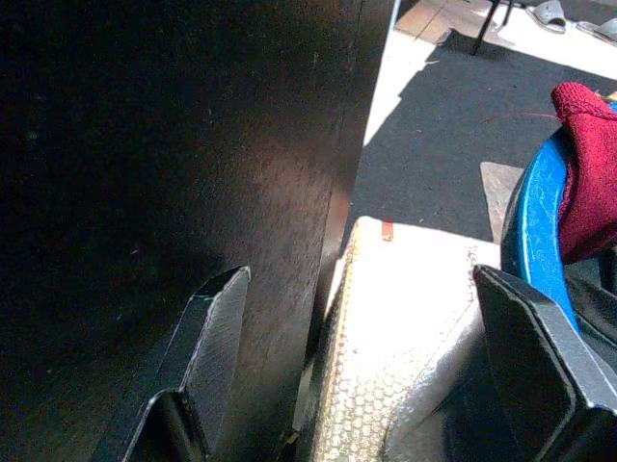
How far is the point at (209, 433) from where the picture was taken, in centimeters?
7.7
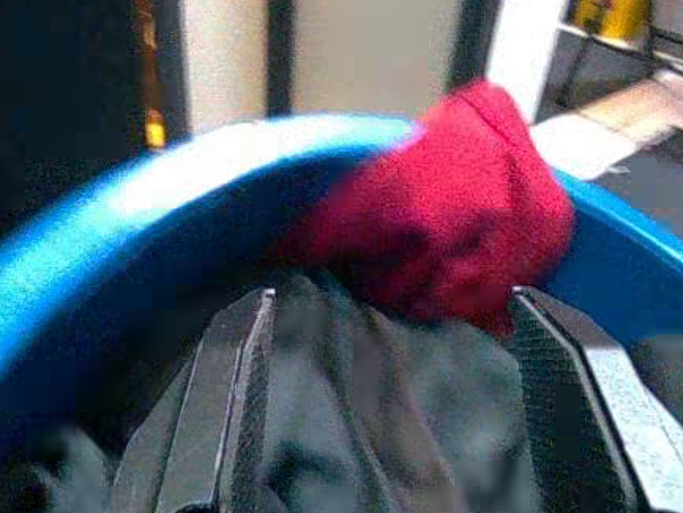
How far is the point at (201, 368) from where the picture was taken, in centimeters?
8.5
